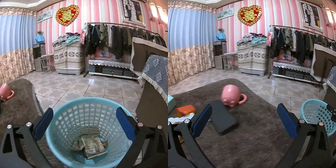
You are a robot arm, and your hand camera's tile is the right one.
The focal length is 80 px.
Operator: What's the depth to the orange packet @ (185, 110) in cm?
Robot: 22 cm.
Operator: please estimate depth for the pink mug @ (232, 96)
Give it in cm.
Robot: 29 cm.
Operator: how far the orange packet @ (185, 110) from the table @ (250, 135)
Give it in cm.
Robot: 26 cm.
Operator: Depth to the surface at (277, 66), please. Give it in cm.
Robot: 192 cm.
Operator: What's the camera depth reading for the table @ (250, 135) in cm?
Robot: 20 cm.
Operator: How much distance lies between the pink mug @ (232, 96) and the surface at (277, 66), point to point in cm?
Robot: 184 cm.
